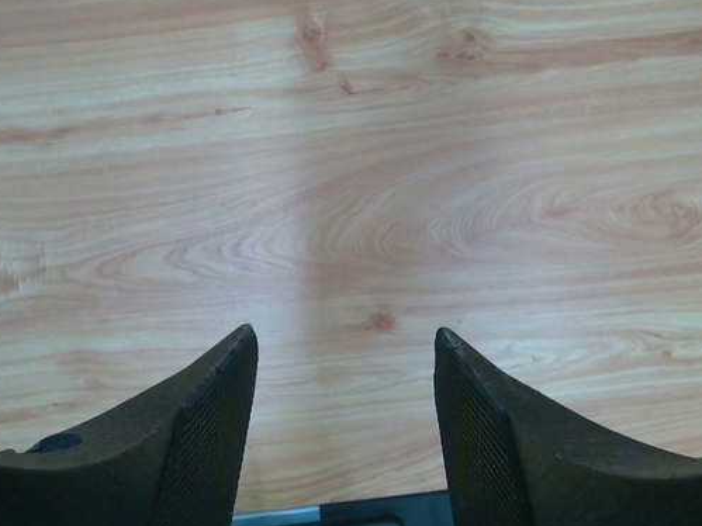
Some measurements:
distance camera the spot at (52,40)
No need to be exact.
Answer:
Roughly 31 cm
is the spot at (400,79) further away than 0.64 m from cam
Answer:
No
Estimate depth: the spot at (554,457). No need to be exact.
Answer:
Roughly 7 cm
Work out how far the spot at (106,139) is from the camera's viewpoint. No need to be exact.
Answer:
Roughly 32 cm
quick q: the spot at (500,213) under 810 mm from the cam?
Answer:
Yes
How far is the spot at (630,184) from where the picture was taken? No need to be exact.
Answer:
Roughly 34 cm
